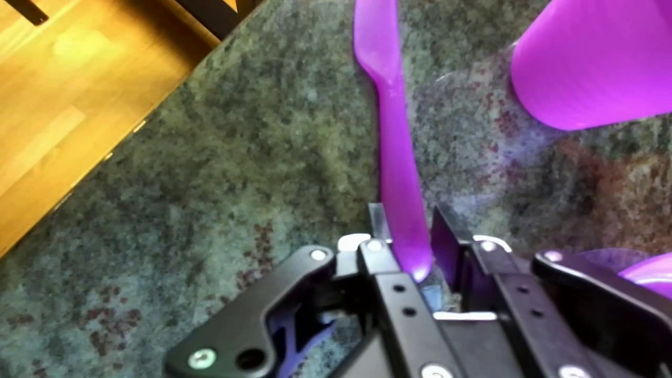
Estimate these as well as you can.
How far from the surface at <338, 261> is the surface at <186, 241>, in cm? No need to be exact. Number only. 7
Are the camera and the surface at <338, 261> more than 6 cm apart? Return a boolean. True
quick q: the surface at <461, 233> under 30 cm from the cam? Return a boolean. True
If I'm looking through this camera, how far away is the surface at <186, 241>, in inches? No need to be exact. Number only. 6
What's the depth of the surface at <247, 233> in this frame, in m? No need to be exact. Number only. 0.17
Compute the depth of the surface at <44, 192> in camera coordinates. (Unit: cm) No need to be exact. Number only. 101
